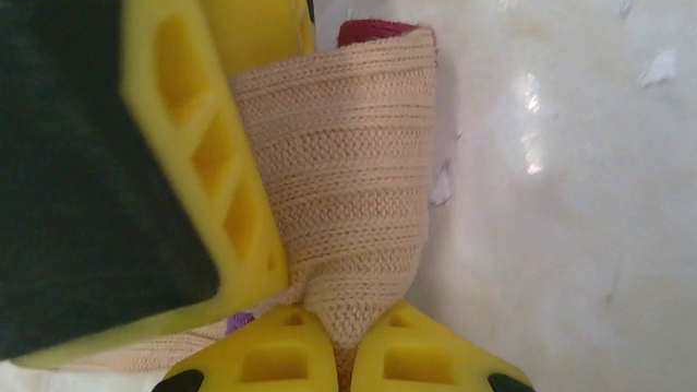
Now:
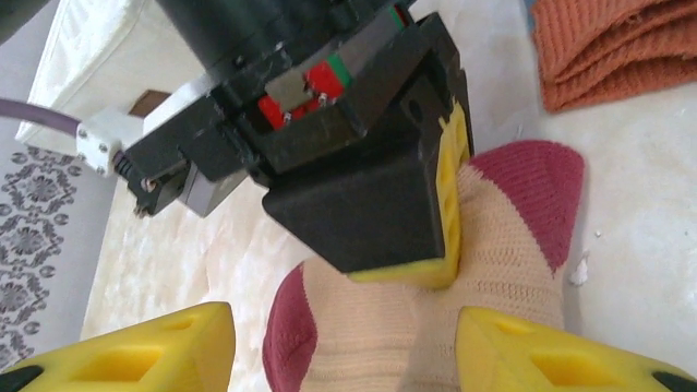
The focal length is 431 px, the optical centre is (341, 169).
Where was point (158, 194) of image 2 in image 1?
out of view
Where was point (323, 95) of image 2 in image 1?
out of view
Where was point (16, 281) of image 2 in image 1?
out of view
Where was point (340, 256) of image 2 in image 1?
moved
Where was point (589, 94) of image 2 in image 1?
out of view
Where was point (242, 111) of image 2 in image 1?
moved
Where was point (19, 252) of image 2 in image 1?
out of view
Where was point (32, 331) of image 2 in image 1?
out of view
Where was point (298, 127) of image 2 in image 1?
moved
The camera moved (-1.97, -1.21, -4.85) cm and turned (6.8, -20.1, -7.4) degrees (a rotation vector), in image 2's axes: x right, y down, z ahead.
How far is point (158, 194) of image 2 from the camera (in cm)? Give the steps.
In image 1: out of view, so can't triangulate
Estimated depth ≈ 16.2 cm
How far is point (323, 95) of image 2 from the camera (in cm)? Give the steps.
In image 1: out of view, so can't triangulate
Estimated depth ≈ 8.2 cm
